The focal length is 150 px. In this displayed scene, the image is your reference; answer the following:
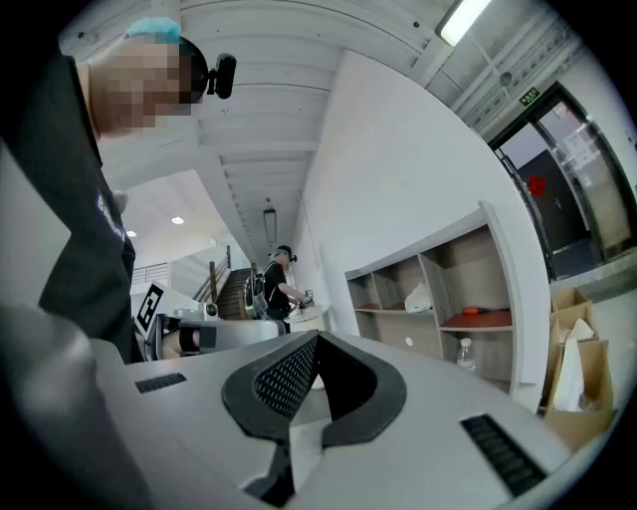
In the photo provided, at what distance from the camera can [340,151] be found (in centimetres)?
111.2

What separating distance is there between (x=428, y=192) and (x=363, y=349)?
0.686 meters

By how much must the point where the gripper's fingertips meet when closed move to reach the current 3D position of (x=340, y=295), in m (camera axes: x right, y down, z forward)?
(0.229, 0.364, 1.408)

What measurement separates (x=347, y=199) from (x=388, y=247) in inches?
21.85

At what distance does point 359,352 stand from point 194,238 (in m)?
5.188

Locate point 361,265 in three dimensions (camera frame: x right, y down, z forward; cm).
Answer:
(31.8, 7.8, 110.0)

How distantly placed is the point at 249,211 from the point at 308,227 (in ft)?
3.957

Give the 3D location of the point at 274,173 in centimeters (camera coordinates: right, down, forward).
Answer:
(-64.4, -115.8, 194.7)

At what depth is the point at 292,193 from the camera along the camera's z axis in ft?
8.004

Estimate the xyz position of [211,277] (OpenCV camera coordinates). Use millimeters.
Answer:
(-3235, 672, 3929)

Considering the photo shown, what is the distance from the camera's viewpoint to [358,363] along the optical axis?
2.67 inches

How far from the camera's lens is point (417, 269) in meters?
0.618

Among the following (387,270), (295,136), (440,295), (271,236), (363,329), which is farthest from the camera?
(271,236)

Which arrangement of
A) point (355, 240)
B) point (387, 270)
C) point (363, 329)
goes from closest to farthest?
point (387, 270)
point (363, 329)
point (355, 240)

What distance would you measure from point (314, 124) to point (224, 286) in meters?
4.987

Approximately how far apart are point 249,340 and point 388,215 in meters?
0.843

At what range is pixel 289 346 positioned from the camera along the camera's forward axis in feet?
0.286

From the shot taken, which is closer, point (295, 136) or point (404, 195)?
point (404, 195)

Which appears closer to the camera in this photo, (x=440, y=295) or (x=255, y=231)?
(x=440, y=295)

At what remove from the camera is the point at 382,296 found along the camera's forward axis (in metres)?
0.719

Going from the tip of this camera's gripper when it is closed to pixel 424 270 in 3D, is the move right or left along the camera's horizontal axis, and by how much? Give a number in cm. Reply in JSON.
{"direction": "right", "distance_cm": 36.7}

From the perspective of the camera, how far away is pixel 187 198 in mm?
2606

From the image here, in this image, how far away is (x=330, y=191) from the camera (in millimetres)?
1429

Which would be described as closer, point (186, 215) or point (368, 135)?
point (368, 135)

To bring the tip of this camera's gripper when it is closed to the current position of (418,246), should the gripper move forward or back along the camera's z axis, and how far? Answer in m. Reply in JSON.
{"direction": "forward", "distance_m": 0.469}

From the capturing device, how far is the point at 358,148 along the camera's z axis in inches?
35.12

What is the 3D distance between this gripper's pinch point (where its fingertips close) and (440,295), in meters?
0.556
